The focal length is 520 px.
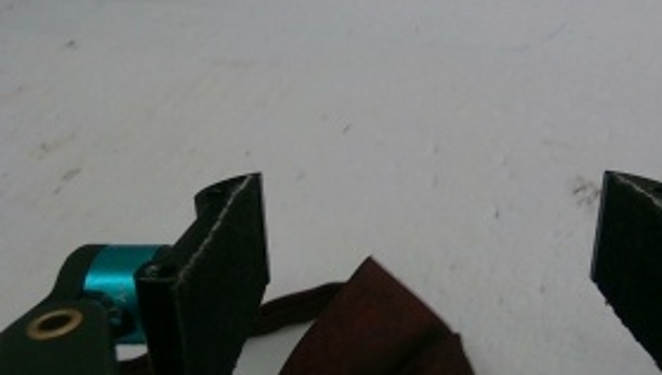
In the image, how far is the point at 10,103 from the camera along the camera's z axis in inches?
12.09

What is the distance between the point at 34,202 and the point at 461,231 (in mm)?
184

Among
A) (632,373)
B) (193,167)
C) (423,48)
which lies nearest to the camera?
(632,373)

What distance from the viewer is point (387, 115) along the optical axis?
0.232 m

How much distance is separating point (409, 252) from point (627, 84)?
12.9cm

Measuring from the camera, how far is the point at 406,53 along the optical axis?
266 millimetres

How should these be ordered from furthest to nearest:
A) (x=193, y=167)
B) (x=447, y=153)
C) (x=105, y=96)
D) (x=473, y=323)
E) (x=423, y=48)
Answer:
1. (x=105, y=96)
2. (x=423, y=48)
3. (x=193, y=167)
4. (x=447, y=153)
5. (x=473, y=323)

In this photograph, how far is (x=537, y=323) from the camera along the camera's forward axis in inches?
5.79

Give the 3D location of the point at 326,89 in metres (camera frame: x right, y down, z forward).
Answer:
(-0.002, -0.049, 0.256)

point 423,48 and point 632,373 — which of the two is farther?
point 423,48

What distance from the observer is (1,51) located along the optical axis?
0.363 meters

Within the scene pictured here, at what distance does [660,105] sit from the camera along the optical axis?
0.201 metres

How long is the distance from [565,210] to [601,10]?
14.7cm

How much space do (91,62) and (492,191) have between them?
258 mm

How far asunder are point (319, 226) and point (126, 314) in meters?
0.121

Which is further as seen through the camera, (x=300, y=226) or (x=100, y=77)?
(x=100, y=77)

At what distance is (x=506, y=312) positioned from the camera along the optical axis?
152 mm

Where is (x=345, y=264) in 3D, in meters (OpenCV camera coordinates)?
(0.005, 0.026, 0.177)

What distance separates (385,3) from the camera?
311mm

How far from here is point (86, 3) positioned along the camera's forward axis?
398 mm

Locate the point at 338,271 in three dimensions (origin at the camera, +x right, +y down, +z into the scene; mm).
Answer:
(3, 29, 176)

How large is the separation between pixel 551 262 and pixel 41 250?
192mm

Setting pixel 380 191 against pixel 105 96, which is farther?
pixel 105 96
